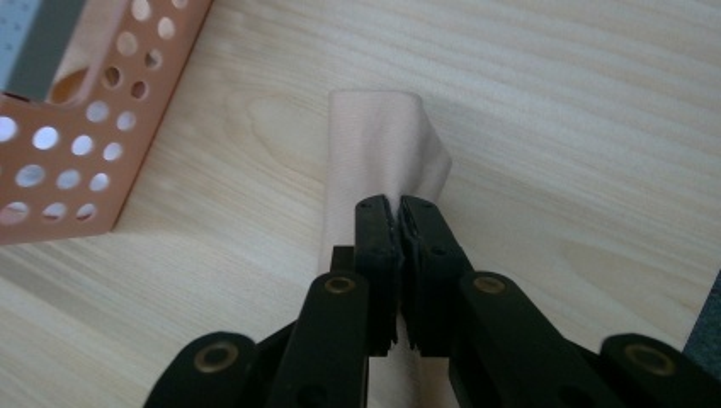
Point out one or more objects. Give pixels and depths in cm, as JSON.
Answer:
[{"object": "pale pink cloth", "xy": [374, 145], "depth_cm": 13.4}]

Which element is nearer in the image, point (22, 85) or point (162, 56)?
point (22, 85)

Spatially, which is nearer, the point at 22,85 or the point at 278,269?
the point at 22,85

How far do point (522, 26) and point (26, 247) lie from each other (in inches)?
10.62

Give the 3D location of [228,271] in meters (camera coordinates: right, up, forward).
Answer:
(-0.063, -0.032, 0.177)

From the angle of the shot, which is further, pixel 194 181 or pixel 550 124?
pixel 194 181

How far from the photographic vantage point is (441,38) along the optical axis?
0.546ft

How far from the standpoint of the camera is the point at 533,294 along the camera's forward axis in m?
0.156

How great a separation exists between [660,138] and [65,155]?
23.8 cm

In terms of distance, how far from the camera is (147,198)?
18.5 cm

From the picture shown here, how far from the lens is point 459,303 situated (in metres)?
0.071

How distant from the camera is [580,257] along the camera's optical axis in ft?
0.505

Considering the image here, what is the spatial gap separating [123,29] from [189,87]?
4.3 centimetres

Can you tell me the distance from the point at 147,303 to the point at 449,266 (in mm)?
167

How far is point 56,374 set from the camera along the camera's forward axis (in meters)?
0.189

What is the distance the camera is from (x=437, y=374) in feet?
0.526

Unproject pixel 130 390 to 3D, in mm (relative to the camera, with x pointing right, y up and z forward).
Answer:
(-114, -93, 182)

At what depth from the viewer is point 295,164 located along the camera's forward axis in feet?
0.571
